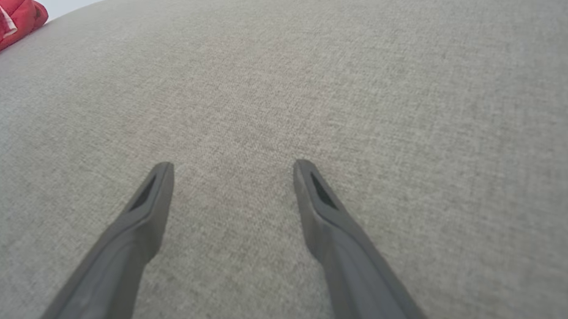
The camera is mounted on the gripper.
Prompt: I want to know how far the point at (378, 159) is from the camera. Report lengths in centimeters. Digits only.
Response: 11

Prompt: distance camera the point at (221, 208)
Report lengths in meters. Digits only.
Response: 0.10

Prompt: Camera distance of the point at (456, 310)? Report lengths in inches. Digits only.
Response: 3

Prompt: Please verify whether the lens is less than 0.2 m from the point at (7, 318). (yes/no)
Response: yes

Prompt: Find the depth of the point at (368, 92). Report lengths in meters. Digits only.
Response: 0.13

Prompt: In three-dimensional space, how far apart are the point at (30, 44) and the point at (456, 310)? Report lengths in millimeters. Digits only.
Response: 442

